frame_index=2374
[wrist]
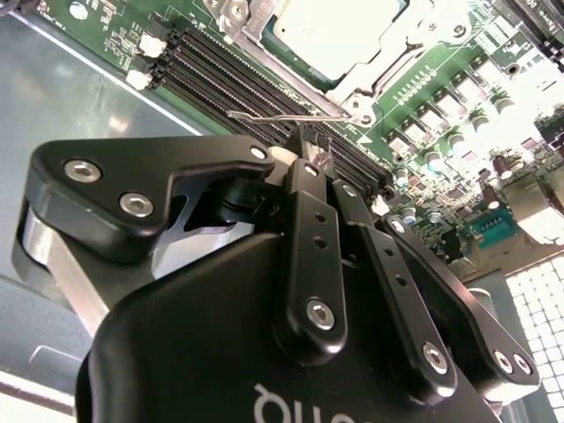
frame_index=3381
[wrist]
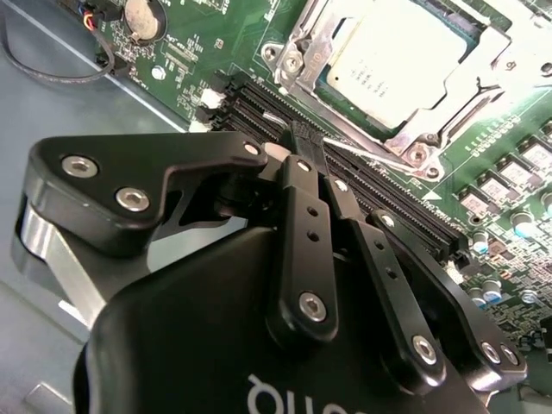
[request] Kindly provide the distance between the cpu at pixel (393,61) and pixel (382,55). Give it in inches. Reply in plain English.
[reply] About 0.2 in apart.
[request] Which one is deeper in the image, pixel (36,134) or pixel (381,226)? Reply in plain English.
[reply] That's pixel (36,134).
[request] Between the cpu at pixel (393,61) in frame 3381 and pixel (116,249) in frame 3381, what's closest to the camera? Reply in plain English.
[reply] Pretty sure it's pixel (116,249) in frame 3381.
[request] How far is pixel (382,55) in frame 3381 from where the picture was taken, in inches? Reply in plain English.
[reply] Pixel (382,55) in frame 3381 sits about 5.4 in away.
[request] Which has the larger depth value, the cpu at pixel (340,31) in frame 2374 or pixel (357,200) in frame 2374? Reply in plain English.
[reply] My answer is the cpu at pixel (340,31) in frame 2374.
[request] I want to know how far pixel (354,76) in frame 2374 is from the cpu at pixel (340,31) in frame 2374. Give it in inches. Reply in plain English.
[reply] About 0.9 in.
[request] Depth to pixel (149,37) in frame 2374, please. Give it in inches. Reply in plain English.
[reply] Roughly 6.3 in.
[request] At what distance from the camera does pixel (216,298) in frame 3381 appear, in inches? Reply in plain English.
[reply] That's 2.7 in.
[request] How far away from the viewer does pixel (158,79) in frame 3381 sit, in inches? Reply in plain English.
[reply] 7.7 in, roughly.
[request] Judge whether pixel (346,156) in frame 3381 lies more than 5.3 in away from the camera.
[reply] Yes
